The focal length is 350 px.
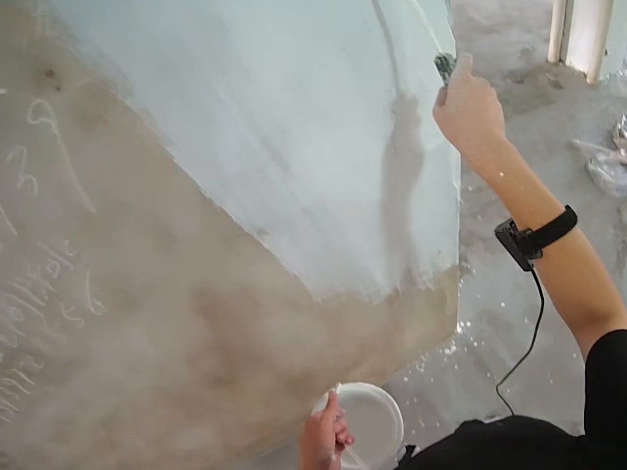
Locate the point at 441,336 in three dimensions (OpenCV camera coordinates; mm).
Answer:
(545, 443, 1400)

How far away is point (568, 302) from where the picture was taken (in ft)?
1.00

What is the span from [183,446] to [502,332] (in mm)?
1490

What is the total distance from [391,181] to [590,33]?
275.3 cm

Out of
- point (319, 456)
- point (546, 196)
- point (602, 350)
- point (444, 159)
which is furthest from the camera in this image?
point (444, 159)

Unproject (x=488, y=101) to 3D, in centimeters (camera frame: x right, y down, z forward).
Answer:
(19.3, -16.1, 34.8)

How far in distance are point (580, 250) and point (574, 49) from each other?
3099 millimetres

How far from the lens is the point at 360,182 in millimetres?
600

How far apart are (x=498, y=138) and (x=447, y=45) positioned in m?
0.21

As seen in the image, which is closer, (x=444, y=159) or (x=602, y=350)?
(x=602, y=350)

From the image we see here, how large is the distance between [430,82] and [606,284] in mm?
405

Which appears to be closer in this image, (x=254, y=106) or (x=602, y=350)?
(x=602, y=350)

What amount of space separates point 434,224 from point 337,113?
0.43 meters

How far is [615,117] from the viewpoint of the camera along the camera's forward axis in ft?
5.83

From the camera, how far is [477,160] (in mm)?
355

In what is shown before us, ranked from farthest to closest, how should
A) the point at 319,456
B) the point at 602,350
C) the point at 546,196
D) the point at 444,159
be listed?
the point at 444,159, the point at 319,456, the point at 546,196, the point at 602,350

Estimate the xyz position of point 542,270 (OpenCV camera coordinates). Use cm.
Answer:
(25.4, 3.7, 33.1)

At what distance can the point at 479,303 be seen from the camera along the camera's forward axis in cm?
155.2

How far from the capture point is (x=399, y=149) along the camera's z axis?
582 millimetres

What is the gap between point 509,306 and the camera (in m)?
1.50

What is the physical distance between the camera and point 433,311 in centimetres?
118.7

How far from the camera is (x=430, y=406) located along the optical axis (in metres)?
1.36
